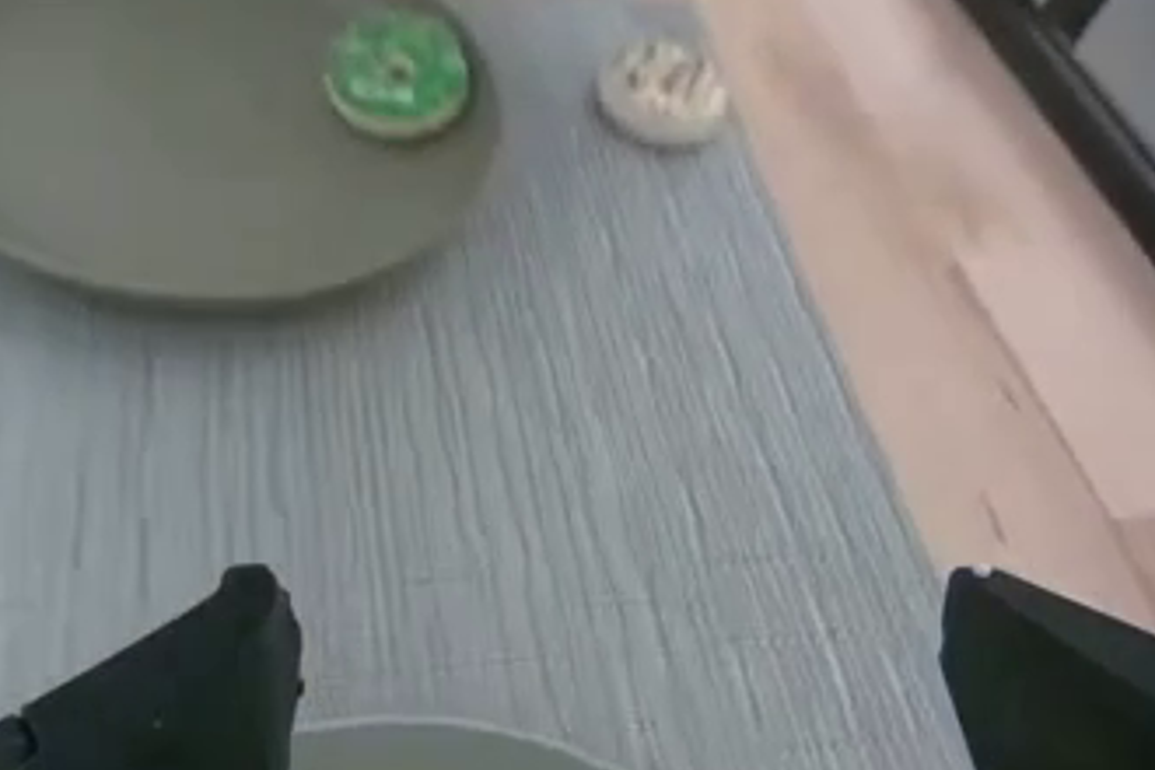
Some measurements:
From the viewpoint of this photo, the small green donut is 38.7 centimetres away.
The small green donut has a width of 4.9 centimetres.
